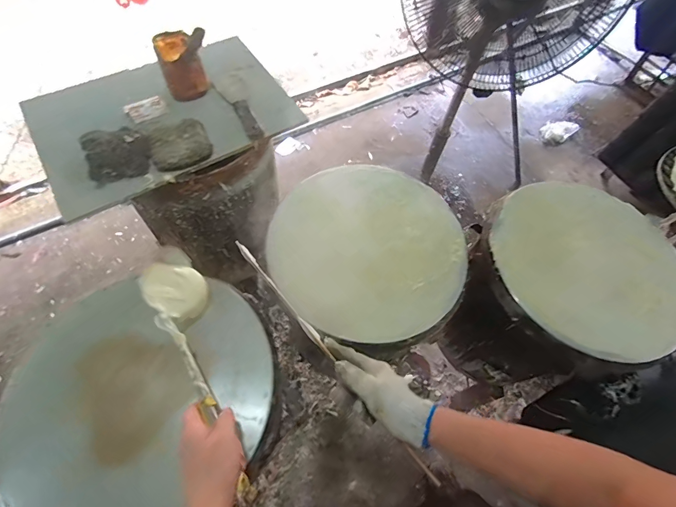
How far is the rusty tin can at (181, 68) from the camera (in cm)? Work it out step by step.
Edges: (177, 30), (187, 101)
Actual size: about 14.6 cm
Apparent size = sqrt((187 - 177)^2 + (101 - 30)^2) = 72 px
Focal length: about 360 px
Depth = focal length * actual size / apparent size = 360 * 14.6 / 72 = 73.0 cm
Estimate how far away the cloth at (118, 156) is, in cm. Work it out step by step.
Edges: (85, 162), (149, 145)
Actual size: about 12.1 cm
Apparent size = sqrt((149 - 85)^2 + (162 - 145)^2) = 66 px
Depth = focal length * actual size / apparent size = 360 * 12.1 / 66 = 66.0 cm
